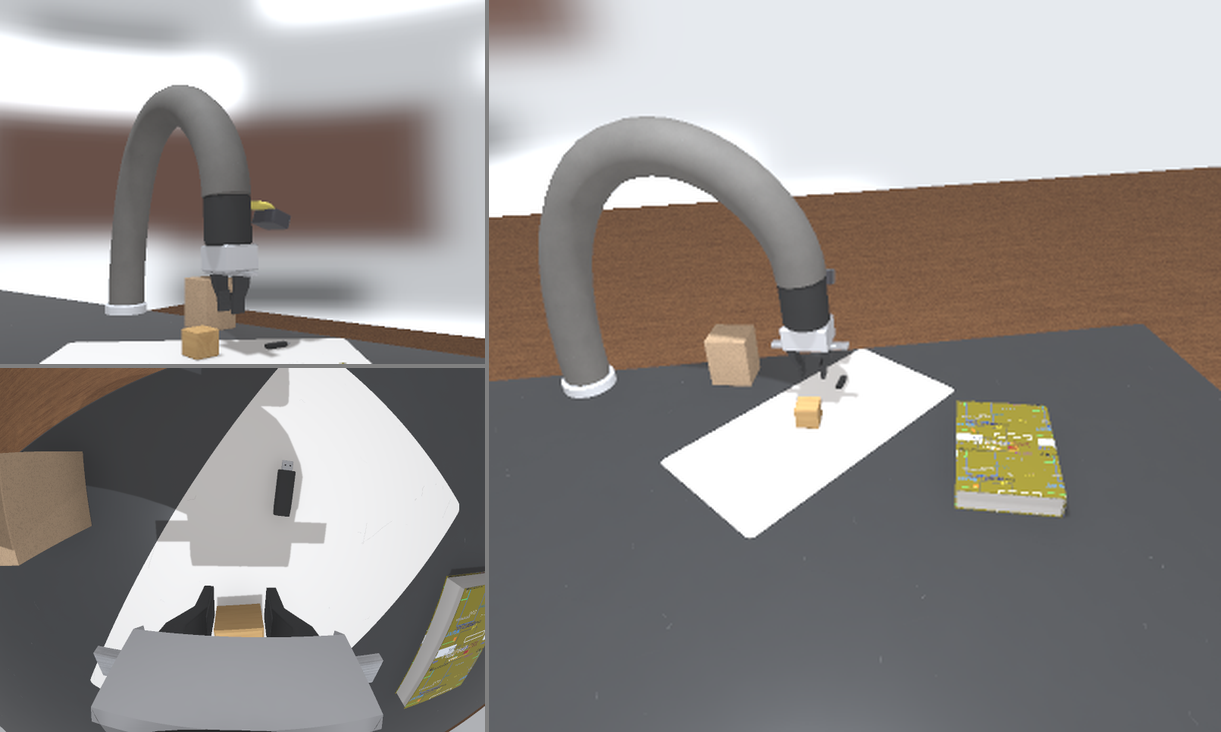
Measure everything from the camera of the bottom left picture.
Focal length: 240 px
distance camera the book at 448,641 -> About 0.200 metres
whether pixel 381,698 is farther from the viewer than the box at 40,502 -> Yep
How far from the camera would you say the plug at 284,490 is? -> About 0.169 metres
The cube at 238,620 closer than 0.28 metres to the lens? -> Yep
